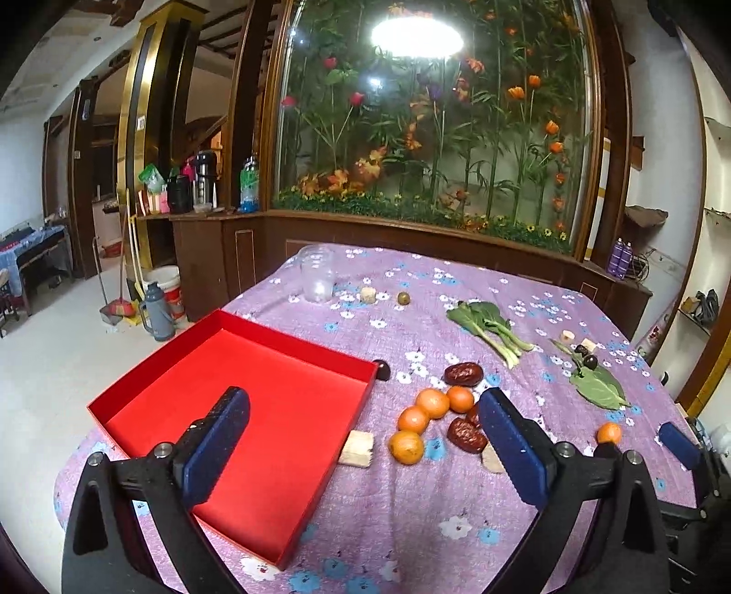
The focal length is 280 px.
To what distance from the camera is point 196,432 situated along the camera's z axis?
0.07m

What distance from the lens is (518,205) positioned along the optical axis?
1.28 meters

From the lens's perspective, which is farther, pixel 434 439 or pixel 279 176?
pixel 279 176

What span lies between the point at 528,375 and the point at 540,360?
5.0 cm

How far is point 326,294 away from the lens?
50.0 cm

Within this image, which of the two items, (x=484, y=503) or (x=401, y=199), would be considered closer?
(x=484, y=503)

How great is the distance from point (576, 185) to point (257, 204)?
1.80 m

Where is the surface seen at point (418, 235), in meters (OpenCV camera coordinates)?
(0.268, -0.358, 1.342)

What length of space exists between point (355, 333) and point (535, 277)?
1.31 m

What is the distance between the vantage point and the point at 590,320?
533 mm

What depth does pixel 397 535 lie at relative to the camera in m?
0.16

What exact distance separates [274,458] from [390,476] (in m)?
0.10

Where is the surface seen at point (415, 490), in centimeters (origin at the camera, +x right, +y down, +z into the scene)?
(4.3, 15.7, 20.1)

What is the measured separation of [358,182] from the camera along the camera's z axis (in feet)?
4.37

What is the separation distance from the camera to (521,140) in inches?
43.42

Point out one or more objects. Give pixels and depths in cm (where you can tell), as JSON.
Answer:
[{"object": "red box", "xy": [137, 402], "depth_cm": 21.9}, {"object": "pale block", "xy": [492, 459]}, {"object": "red date", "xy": [466, 434], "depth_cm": 23.9}, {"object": "dark fruit", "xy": [383, 369], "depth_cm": 32.6}]

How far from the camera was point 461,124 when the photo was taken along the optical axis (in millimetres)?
1120

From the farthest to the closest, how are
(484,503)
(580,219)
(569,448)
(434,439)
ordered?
(580,219)
(434,439)
(484,503)
(569,448)
